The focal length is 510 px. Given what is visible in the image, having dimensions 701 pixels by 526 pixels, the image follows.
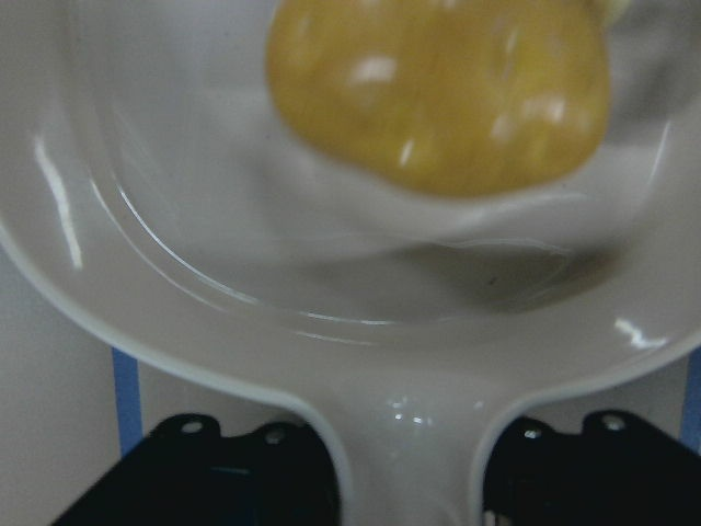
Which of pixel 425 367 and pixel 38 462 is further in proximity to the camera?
pixel 38 462

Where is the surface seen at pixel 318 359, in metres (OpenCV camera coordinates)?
(-0.012, 0.028, 0.145)

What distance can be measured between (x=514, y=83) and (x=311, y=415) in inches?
4.52

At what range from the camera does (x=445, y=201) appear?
182mm

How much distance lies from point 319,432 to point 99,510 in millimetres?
46

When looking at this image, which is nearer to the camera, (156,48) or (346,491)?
(346,491)

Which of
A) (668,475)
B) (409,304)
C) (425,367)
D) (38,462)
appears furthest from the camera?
(38,462)

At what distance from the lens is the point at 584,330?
0.16 m

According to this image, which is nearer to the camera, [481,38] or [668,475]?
[668,475]

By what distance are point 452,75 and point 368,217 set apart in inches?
2.19

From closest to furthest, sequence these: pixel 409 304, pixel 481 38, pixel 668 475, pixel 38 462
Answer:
pixel 668 475
pixel 481 38
pixel 409 304
pixel 38 462

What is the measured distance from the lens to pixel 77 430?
0.21 m

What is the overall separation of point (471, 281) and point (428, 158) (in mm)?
50

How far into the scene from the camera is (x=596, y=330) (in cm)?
16.2

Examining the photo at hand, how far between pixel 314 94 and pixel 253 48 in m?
0.03

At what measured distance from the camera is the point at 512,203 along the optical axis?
0.18 meters

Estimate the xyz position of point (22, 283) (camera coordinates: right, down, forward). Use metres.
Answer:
(-0.130, 0.008, 0.197)

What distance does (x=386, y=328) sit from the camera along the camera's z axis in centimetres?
18.4

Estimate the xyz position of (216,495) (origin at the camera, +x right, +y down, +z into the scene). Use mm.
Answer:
(-27, 43, 95)

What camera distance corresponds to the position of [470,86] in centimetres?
15.8

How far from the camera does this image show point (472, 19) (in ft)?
0.51

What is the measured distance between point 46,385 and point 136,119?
0.11m

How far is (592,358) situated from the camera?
15.2 centimetres
